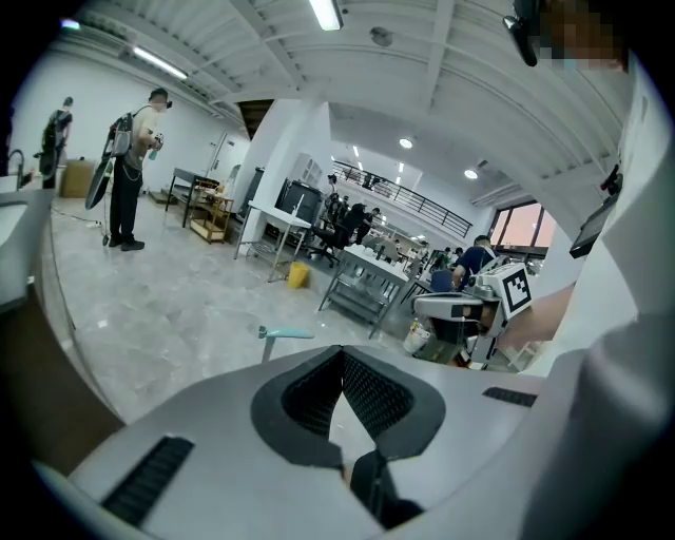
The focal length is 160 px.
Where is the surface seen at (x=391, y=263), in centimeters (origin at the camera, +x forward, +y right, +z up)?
(202.0, 69.6, 7.7)

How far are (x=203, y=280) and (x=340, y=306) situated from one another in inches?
66.76

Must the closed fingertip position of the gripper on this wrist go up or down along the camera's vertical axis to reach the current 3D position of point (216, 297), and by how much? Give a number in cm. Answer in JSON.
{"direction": "down", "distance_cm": 22.7}

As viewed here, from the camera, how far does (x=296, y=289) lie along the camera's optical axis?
2.086m

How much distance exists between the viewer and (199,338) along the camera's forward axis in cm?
90.3

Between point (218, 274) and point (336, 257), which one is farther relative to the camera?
point (336, 257)

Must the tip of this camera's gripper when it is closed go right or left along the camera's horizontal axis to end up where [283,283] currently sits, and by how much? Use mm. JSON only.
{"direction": "left", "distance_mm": 747}

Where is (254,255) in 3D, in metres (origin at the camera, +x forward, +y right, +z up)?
(2.392, -1.342, 0.214)

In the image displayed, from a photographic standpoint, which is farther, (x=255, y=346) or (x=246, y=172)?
(x=246, y=172)

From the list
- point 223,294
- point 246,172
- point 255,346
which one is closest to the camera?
point 255,346

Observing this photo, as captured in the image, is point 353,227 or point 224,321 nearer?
point 224,321

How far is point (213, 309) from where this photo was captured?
3.885ft

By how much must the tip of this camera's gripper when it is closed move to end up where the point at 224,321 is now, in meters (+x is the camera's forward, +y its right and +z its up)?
(1.037, -0.971, -0.387)

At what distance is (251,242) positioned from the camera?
217.5 cm

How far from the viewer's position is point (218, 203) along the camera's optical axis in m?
2.013

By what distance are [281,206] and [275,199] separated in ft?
1.126

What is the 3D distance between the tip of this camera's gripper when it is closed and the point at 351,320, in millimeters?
1968

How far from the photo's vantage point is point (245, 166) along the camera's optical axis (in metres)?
2.248

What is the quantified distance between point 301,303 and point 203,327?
1.070m

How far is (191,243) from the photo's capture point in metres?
1.842

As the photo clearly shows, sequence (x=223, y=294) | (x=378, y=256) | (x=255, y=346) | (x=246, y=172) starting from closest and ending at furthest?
1. (x=255, y=346)
2. (x=223, y=294)
3. (x=378, y=256)
4. (x=246, y=172)

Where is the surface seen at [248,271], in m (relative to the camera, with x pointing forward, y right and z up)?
(1.936, -1.179, -0.033)

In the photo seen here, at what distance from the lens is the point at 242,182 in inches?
93.06

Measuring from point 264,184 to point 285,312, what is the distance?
1766 mm

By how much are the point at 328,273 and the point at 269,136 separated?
2654 mm

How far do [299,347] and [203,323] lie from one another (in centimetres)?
82.6

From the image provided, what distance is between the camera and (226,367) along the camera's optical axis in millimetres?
839
